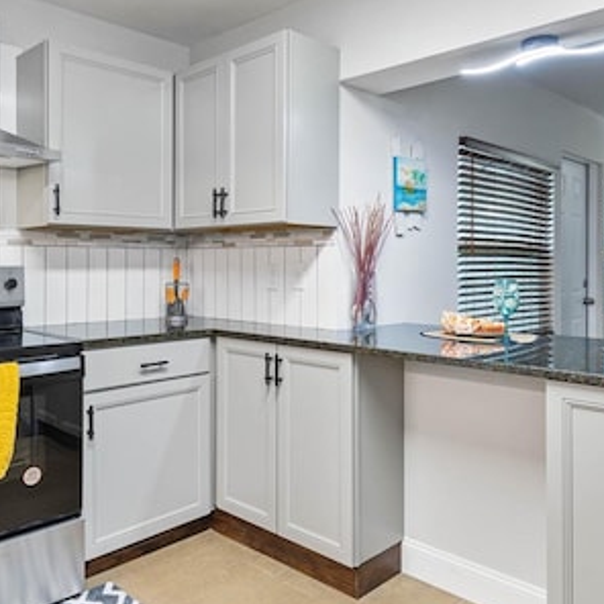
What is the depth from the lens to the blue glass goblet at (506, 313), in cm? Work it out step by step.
Edge pixels: (506, 278), (506, 340)
Actual size parallel to the image plane ~ 23.1 cm
Size in the image = 340 - 278 = 62 px
Focal length ~ 640 px
Distance = focal length * actual size / size in the image = 640 * 23.1 / 62 = 238.5 cm
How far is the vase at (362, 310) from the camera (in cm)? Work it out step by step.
Edge pixels: (364, 286), (364, 336)
Actual size parallel to the image plane ~ 22.3 cm
Size in the image = 336 - 286 = 50 px
Distance = focal length * actual size / size in the image = 640 * 22.3 / 50 = 285.4 cm
